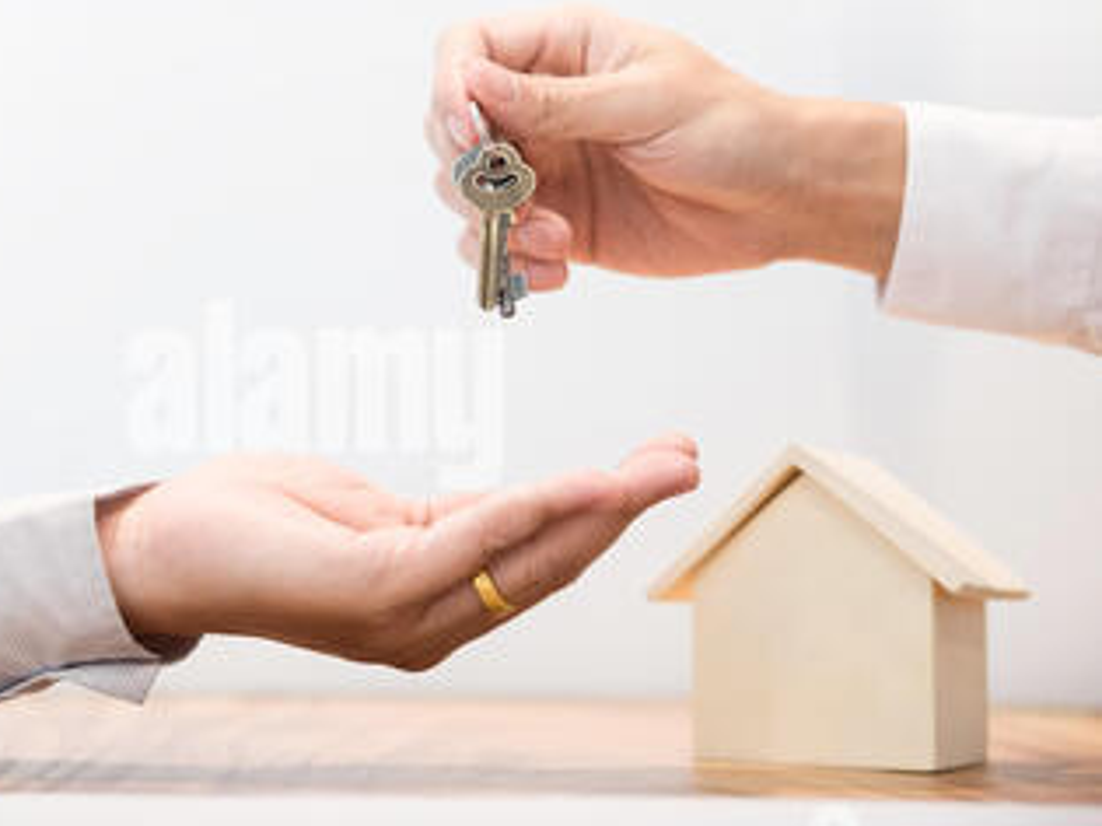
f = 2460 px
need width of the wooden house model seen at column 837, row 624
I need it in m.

about 0.098 m

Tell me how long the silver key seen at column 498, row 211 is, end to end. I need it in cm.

about 6.2 cm

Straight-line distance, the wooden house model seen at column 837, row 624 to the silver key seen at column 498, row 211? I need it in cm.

about 15.4 cm

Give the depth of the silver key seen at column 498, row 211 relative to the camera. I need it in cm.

about 72.2 cm

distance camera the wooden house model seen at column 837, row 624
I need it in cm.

about 70.4 cm

